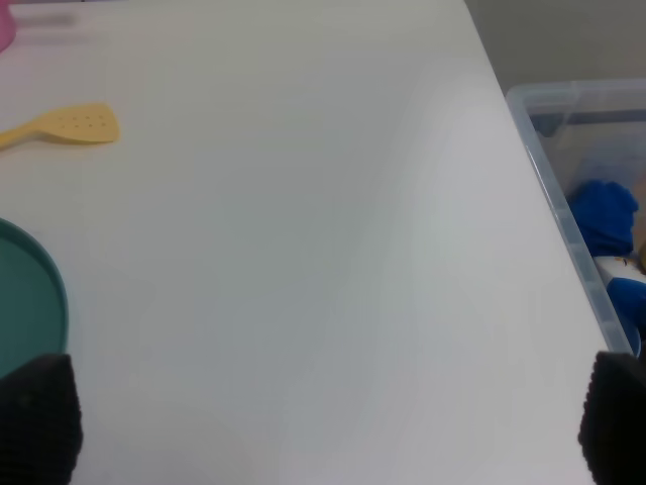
how much further is the surface at (474,175) than the surface at (159,274) from the cam
Measure in cm. Say it as you would aloud. seven centimetres
Guess how far the surface at (178,73) is from the lens. Measure in cm. Say it as you would aloud. fifty-seven centimetres
camera to the surface at (402,137) longer than camera to the surface at (481,255)? Return a boolean. true
The surface at (393,70) — depth in cm? Say it as you would aloud. fifty-eight centimetres
